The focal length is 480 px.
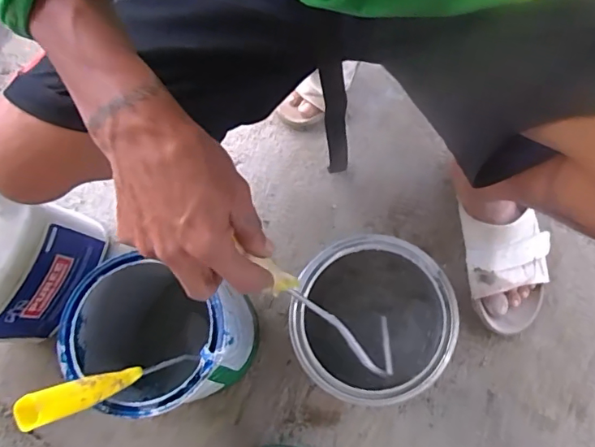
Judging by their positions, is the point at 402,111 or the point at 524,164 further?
the point at 402,111

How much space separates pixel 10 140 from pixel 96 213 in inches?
11.95

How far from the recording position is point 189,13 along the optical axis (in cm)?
47.5

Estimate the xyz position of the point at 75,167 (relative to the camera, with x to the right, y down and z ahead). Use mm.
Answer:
(-212, -54, 486)

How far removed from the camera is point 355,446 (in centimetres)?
64.2

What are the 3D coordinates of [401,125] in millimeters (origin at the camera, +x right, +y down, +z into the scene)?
(160, -150, 732)

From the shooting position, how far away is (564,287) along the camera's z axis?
2.144 ft

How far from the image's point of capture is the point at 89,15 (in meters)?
0.288

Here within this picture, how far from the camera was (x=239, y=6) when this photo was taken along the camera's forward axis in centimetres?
47.4

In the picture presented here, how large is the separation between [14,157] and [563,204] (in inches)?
19.01

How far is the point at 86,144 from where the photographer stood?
483 mm

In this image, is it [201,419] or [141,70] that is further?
[201,419]

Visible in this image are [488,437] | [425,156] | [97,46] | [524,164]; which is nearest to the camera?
[97,46]

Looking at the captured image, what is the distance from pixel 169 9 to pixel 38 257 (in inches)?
12.82

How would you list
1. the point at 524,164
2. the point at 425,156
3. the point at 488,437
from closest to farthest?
the point at 524,164 < the point at 488,437 < the point at 425,156

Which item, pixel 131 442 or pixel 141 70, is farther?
pixel 131 442

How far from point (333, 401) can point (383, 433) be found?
7.9 centimetres

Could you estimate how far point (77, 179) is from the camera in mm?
492

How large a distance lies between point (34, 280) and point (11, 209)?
0.095 metres

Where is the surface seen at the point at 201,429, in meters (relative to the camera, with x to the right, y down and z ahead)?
(-0.127, 0.277, 0.666)

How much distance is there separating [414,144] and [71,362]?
20.71 inches

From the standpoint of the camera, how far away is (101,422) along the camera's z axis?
0.669m

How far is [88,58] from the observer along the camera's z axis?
28.3 cm
